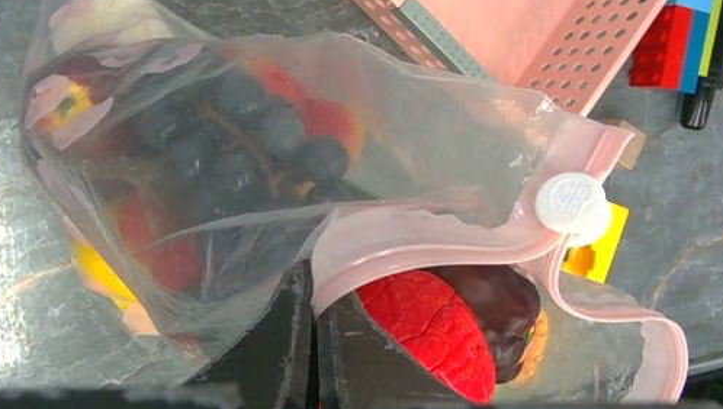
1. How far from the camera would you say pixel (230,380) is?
80 mm.
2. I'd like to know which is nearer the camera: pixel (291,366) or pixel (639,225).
Pixel (291,366).
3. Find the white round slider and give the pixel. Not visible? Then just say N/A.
(571,200)
